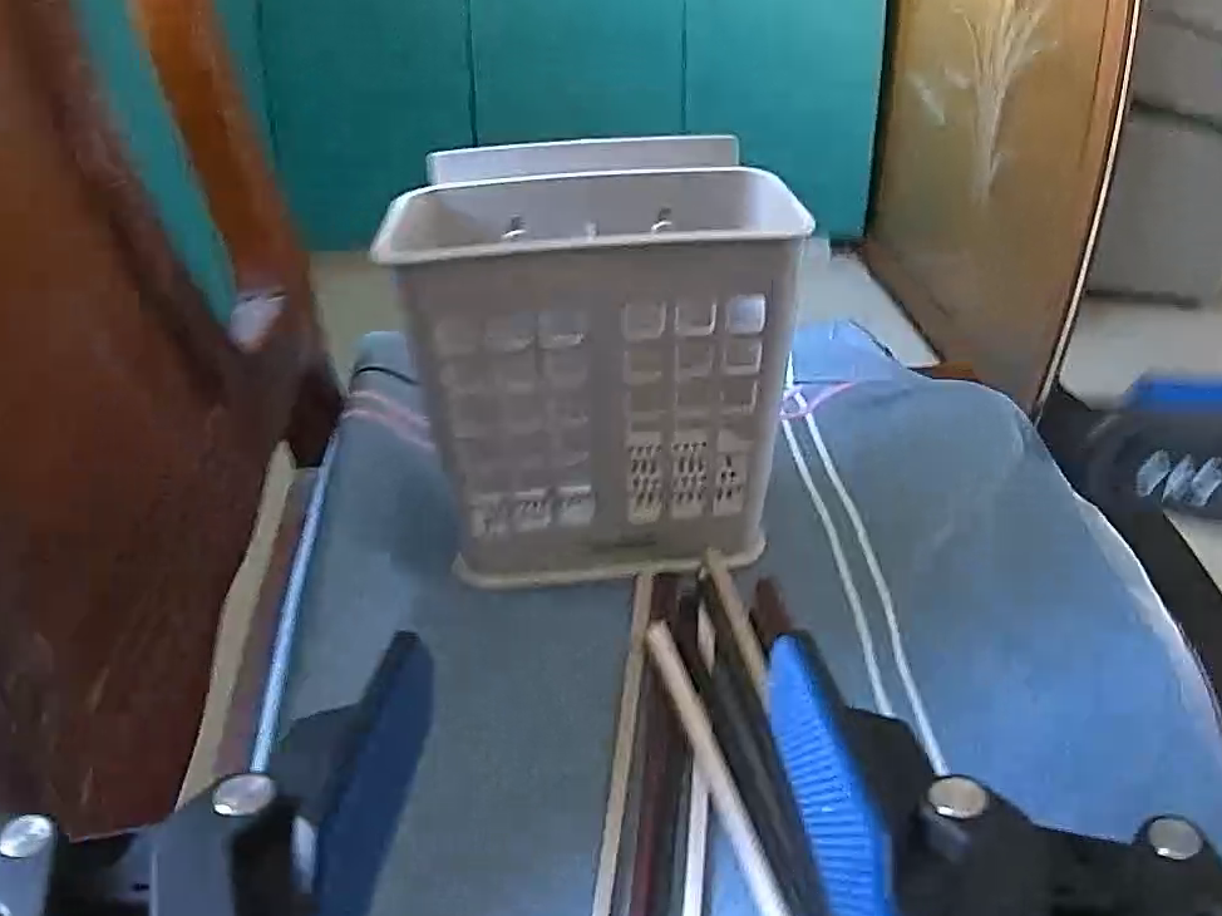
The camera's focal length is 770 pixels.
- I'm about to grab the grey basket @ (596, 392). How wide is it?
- Roughly 4.8 inches
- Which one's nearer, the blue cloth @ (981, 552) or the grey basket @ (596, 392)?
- The grey basket
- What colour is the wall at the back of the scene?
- The wall at the back is teal green.
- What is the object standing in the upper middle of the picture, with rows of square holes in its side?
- a plastic basket
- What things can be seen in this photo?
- basket, thin sticks, blue cloth, brown wooden furniture, gripper fingers, teal wall
